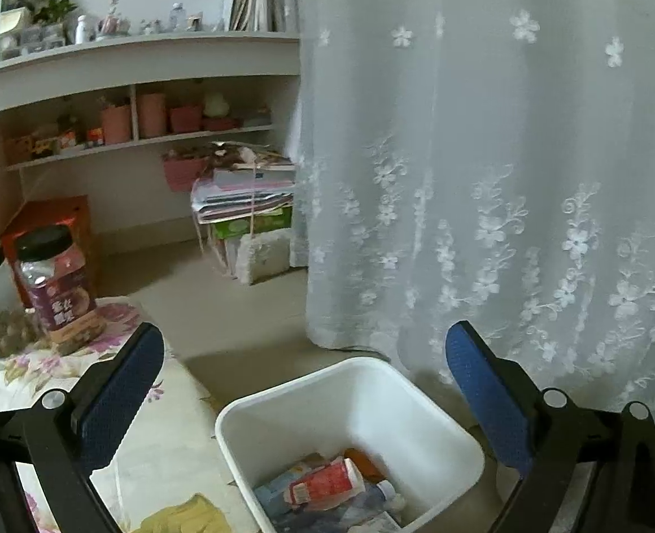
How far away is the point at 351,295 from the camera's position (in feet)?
2.326

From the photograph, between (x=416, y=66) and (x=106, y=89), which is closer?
(x=416, y=66)

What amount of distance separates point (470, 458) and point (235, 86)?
1272 millimetres

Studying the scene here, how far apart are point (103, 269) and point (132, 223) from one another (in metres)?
0.217

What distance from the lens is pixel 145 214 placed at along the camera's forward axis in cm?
119.7

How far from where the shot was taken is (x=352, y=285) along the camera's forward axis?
695mm

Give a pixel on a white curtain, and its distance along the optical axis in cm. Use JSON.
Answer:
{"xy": [532, 142], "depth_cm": 33.3}

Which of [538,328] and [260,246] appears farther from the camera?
[260,246]

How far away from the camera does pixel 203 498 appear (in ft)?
0.824

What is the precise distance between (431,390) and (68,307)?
1.879 ft

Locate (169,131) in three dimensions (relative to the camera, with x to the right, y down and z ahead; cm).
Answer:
(-53.6, -44.9, 102.8)

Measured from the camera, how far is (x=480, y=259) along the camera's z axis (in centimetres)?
41.1

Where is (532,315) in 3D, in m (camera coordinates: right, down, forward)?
(0.298, 0.077, 0.442)

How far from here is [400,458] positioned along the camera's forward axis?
1.411 feet

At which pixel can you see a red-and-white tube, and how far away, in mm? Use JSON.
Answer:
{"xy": [327, 479], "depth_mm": 402}

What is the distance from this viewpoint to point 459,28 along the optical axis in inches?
13.51

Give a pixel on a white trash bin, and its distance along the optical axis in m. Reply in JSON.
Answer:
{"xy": [249, 417], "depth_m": 0.368}

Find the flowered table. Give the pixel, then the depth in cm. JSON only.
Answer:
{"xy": [170, 482], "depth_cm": 26.0}

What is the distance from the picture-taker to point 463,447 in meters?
0.312

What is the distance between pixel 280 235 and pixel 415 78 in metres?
0.656

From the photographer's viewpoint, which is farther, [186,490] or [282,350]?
[282,350]
